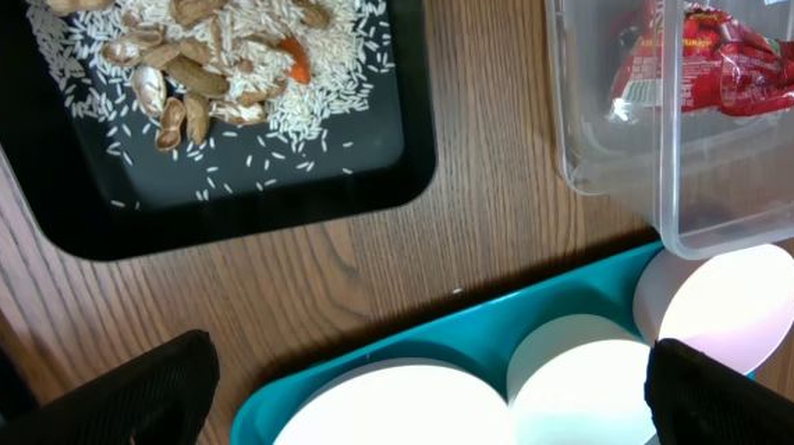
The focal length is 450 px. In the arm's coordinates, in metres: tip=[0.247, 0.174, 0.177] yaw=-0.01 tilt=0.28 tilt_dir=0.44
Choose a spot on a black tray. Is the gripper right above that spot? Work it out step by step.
Black tray: pixel (71, 178)
Spot straight below the gripper: (351, 152)
Gap right in the image ~ -0.138 m
Gap up in the image ~ -0.003 m
Image right, in the arm's axes = (cos(yaw), sin(yaw)) = (cos(-0.01), sin(-0.01)) = (1.000, -0.010)
Image up, in the arm's axes = (-sin(yaw), cos(yaw)) = (0.010, 1.000)
Move = gap right * image right + gap up * image up = -0.138 * (1.000, -0.010) + (-0.003) * (0.010, 1.000) = (-0.138, -0.002) m
Goal = tip + move = (0.247, 0.174) + (-0.138, -0.002) = (0.109, 0.172) m
Length of the move = sqrt((-0.138)**2 + (-0.002)**2) = 0.138 m
Lined up (within 0.02 m)? 0.138 >= 0.02, so no
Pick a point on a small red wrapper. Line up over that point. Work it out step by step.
Small red wrapper: pixel (752, 75)
Spot straight below the gripper: (351, 152)
Gap right in the image ~ 0.250 m
Gap up in the image ~ 0.044 m
Image right, in the arm's axes = (cos(yaw), sin(yaw)) = (cos(-0.01), sin(-0.01)) = (1.000, -0.010)
Image up, in the arm's axes = (-sin(yaw), cos(yaw)) = (0.010, 1.000)
Move = gap right * image right + gap up * image up = 0.250 * (1.000, -0.010) + 0.044 * (0.010, 1.000) = (0.250, 0.041) m
Goal = tip + move = (0.247, 0.174) + (0.250, 0.041) = (0.497, 0.215) m
Length of the move = sqrt(0.250**2 + 0.041**2) = 0.253 m
Lined up to begin with (within 0.02 m)? 0.253 >= 0.02, so no
